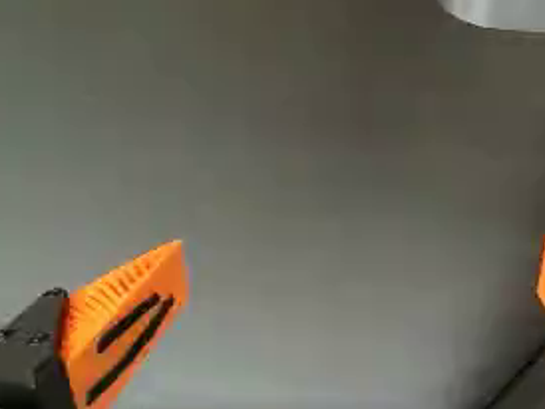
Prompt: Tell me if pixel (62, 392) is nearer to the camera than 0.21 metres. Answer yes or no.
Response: yes

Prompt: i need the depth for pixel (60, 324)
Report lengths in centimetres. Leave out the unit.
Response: 14.6

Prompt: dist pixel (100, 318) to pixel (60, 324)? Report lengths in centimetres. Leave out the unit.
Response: 1.0

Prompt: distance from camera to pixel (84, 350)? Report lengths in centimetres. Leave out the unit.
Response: 14.1

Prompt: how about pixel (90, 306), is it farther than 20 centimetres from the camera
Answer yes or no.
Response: no

